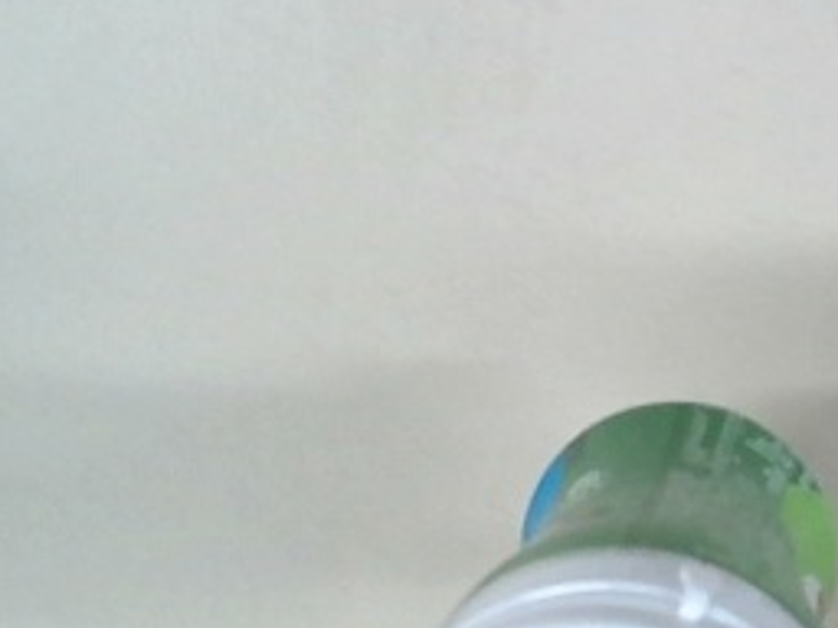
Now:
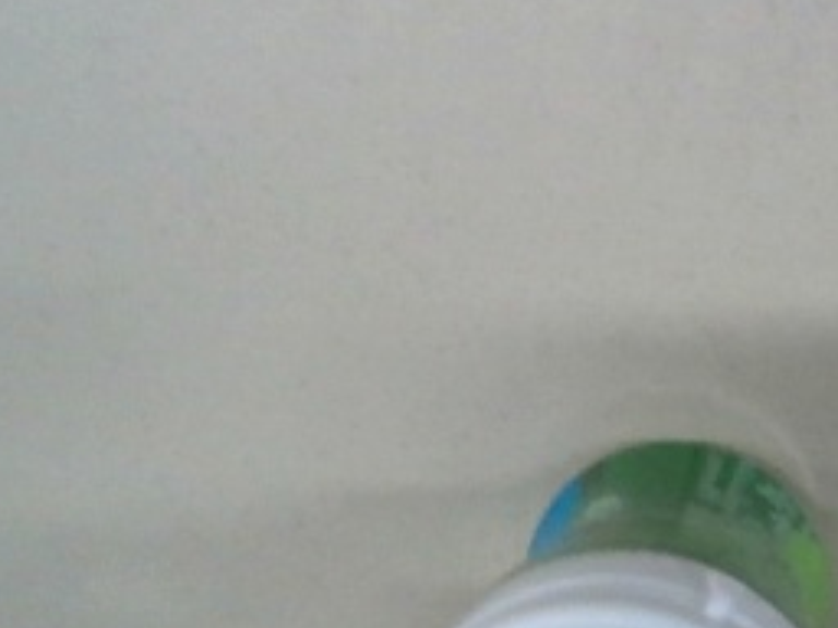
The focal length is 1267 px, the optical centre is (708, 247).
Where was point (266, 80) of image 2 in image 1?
[49, 82]
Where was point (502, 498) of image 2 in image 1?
[232, 408]
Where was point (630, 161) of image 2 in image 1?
[326, 156]
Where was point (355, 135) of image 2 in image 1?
[117, 128]
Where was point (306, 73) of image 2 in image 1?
[79, 79]
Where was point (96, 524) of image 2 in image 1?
out of view
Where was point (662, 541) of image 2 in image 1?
moved
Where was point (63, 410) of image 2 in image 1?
out of view
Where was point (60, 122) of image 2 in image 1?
out of view
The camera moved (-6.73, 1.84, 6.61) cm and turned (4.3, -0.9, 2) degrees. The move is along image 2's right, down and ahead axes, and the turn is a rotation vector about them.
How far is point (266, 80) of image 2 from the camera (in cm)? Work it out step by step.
Same point in image 1: (49, 82)
Lens distortion: small
With the camera's turn undone = (49, 82) rotated by (-4.3, 0.9, -2) degrees = (74, 201)
Disparity in x = 74 - 266 = -192 px
Pixels from centre = 74 - 708 = -634 px
Depth = (focal length * move right - pixels from centre * move ahead) / disparity = (1267 * (-6.73) - (-634) * 6.61) / (-192) = (-8526.91 - (-4190.74)) / (-192) = -4336.17 / (-192) = 22.6 cm
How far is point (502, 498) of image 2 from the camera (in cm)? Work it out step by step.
Same point in image 1: (232, 408)
Lens distortion: small
With the camera's turn undone = (232, 408) rotated by (-4.3, 0.9, -2) degrees = (256, 521)
Disparity in x = 256 - 502 = -246 px
Pixels from centre = 256 - 708 = -452 px
Depth = (focal length * move right - pixels from centre * move ahead) / disparity = (1267 * (-6.73) - (-452) * 6.61) / (-246) = (-8526.91 - (-2987.72)) / (-246) = -5539.19 / (-246) = 22.5 cm
